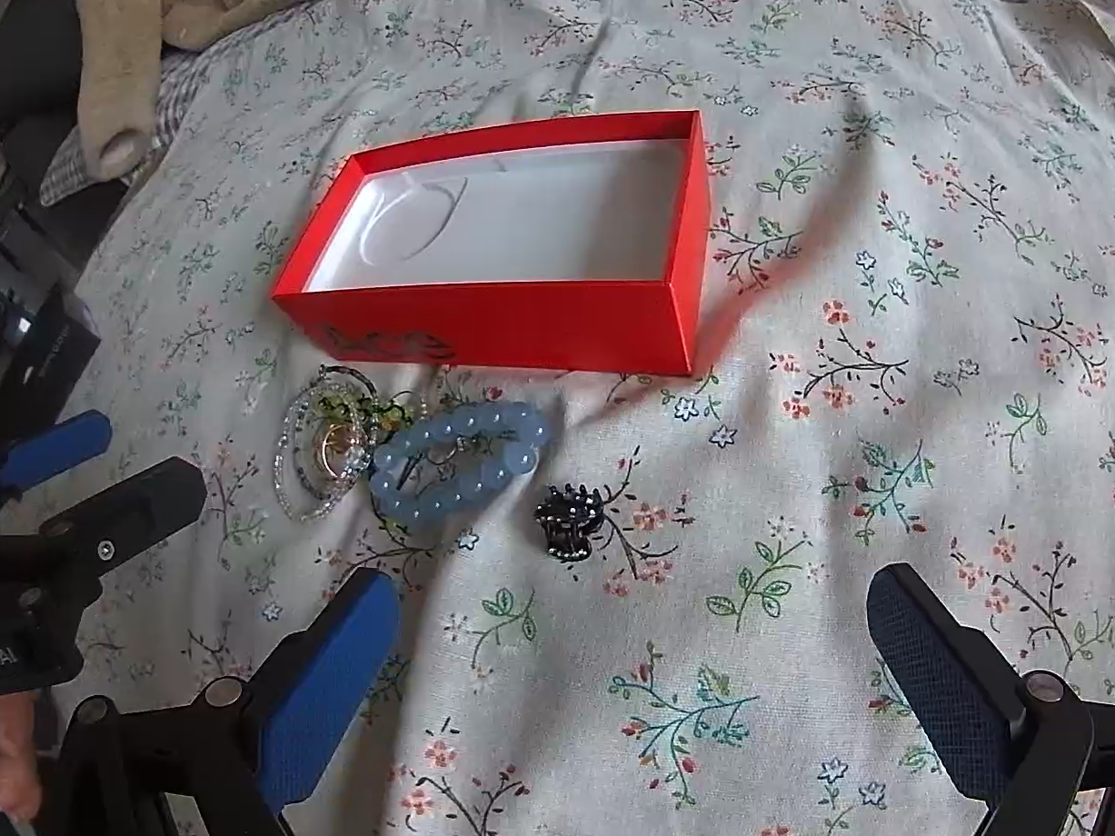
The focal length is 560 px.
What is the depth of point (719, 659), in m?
0.165
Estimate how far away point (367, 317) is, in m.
0.207
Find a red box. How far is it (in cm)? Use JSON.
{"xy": [600, 236], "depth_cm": 20.2}
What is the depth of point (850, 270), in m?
0.217
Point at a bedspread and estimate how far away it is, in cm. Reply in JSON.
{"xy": [1030, 323], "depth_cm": 20.6}
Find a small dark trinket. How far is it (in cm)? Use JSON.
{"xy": [570, 515], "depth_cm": 18.8}
